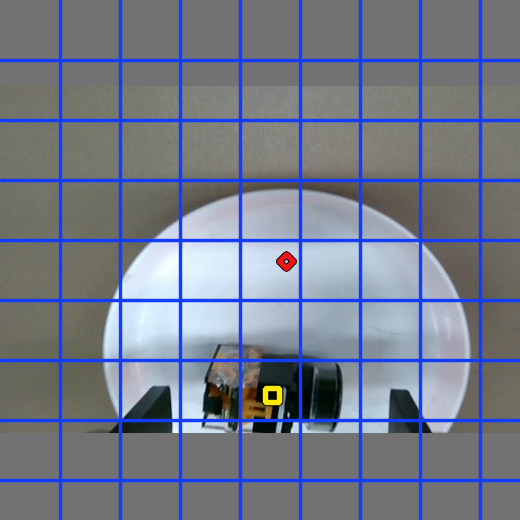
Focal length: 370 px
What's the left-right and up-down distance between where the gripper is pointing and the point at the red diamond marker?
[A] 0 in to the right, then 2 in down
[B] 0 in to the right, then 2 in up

B

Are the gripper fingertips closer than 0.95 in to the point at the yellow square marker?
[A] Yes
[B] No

A

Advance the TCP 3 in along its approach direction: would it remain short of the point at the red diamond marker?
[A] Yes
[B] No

B

